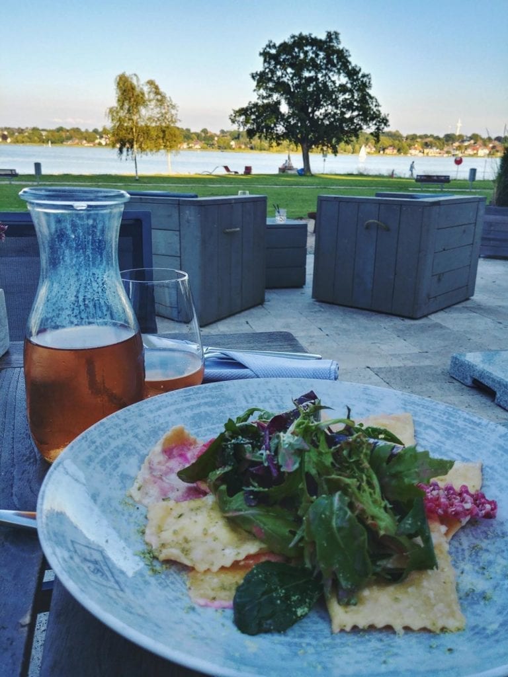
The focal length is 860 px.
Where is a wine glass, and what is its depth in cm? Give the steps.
Location: (167, 328)
Edges: (153, 268), (178, 387)
Apparent size = sqrt((178 - 153)^2 + (387 - 268)^2) = 122 px
Actual size ≈ 9.7 cm
Depth = focal length * actual size / apparent size = 860 * 9.7 / 122 = 68.4 cm
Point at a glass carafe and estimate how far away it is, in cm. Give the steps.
Location: (79, 317)
Edges: (54, 459), (81, 189)
Apparent size = sqrt((81 - 54)^2 + (459 - 189)^2) = 271 px
Actual size ≈ 19.1 cm
Depth = focal length * actual size / apparent size = 860 * 19.1 / 271 = 60.6 cm
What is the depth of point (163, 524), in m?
0.524
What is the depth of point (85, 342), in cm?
59.9
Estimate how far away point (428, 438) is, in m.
0.623
